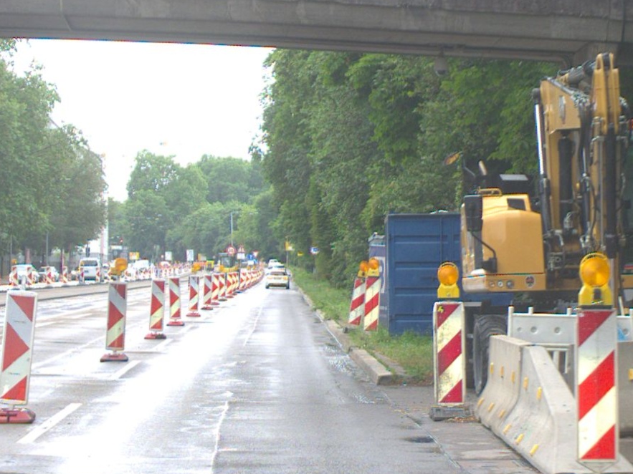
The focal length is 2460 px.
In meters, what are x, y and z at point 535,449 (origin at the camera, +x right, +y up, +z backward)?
(1.79, -1.72, -20.03)

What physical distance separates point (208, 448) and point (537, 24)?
1506 centimetres

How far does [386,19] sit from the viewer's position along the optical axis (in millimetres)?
33454

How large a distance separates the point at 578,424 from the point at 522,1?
51.2 ft

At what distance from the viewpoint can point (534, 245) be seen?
2922 centimetres

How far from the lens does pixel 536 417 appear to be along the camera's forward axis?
20.7 meters

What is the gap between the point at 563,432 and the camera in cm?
1868

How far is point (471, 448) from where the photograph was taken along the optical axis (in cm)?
2051

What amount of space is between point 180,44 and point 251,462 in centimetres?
1862

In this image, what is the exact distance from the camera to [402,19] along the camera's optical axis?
33.4 m

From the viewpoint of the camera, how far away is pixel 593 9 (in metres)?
33.4

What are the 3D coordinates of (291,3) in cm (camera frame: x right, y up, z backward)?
(-34, 314, -3331)

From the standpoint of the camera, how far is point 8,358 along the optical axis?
26.1 metres

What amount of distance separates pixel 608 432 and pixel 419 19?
684 inches

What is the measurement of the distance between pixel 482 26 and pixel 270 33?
338cm

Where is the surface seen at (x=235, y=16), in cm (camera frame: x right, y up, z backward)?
(-111, 298, -3350)

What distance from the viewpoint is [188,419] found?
2362 cm
